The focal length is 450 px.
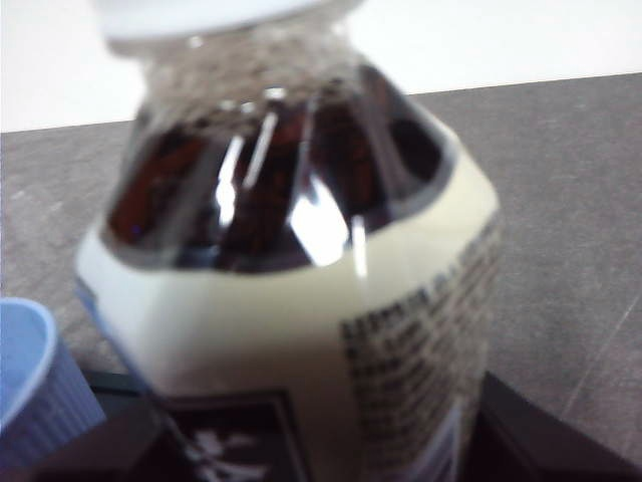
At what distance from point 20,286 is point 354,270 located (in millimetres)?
392

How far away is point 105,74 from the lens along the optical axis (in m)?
0.600

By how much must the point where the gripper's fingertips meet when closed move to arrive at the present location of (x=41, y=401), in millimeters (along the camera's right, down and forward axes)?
(-80, 15, 1)

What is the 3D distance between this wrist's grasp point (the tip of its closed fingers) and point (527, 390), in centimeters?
13.7

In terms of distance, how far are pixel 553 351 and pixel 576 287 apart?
2.02 inches

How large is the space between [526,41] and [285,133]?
495mm

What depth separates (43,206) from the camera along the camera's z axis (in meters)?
0.479

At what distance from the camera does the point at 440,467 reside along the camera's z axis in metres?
0.074

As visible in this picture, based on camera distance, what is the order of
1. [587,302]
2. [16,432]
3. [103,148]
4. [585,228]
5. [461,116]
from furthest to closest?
[103,148]
[461,116]
[585,228]
[587,302]
[16,432]

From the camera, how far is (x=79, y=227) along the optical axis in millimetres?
427

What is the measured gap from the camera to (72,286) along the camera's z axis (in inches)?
13.77

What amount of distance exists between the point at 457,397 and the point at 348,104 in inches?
2.50

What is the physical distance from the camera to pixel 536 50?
48.6 centimetres

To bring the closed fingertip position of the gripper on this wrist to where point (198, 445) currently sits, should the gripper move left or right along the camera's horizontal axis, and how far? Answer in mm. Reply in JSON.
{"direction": "left", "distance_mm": 19}

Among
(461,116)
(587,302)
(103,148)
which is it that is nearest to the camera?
(587,302)

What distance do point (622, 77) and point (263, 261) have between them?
0.556 m

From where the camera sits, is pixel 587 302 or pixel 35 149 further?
pixel 35 149

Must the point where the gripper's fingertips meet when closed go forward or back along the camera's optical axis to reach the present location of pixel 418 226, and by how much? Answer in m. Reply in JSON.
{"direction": "back", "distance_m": 0.027}

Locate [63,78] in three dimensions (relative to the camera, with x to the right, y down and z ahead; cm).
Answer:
(-35.9, -21.8, 61.5)

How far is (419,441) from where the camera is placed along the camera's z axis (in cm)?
6.7

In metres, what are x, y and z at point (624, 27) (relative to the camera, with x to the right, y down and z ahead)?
(0.299, -0.215, 0.457)

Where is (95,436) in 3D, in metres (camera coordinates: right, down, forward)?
(-0.039, 0.033, 0.075)

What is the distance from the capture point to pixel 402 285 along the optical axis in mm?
65

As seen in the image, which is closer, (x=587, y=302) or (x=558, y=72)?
(x=587, y=302)

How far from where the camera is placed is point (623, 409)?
20.0cm

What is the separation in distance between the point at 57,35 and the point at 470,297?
2.042 ft

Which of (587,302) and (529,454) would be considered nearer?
(529,454)
